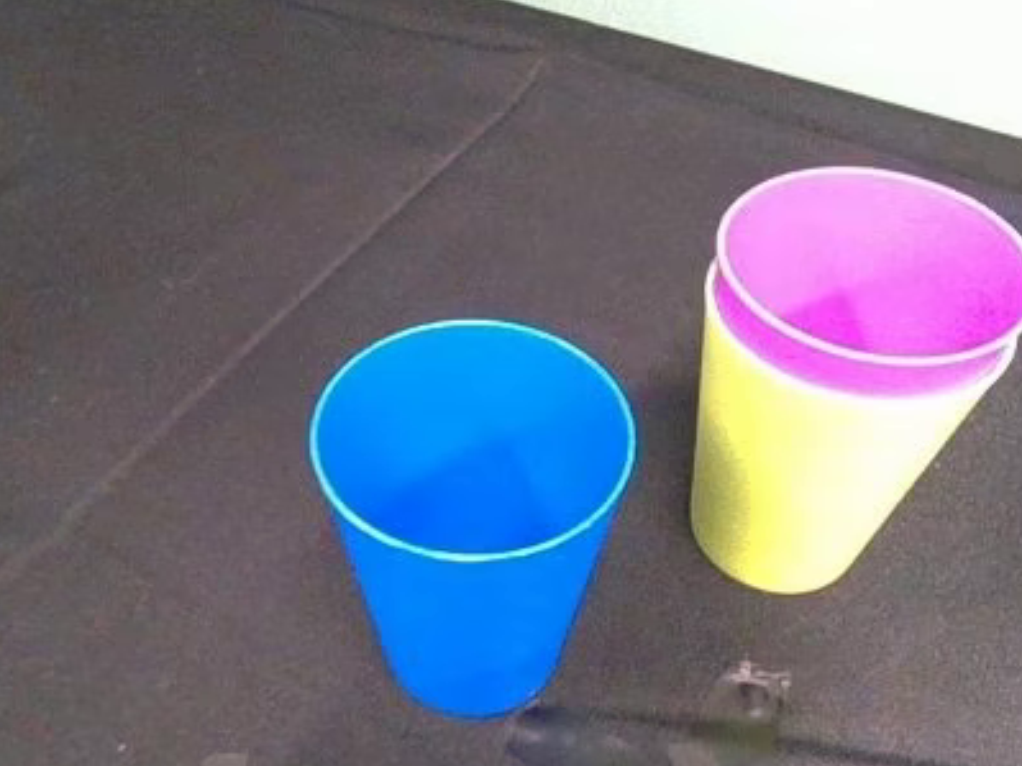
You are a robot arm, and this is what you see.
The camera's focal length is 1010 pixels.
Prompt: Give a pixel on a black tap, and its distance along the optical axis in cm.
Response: black tap not visible

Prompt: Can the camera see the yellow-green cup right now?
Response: yes

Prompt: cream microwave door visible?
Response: no

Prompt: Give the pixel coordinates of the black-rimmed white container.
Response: not in view

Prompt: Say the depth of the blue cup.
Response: 26.1 centimeters

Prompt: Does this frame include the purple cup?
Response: yes

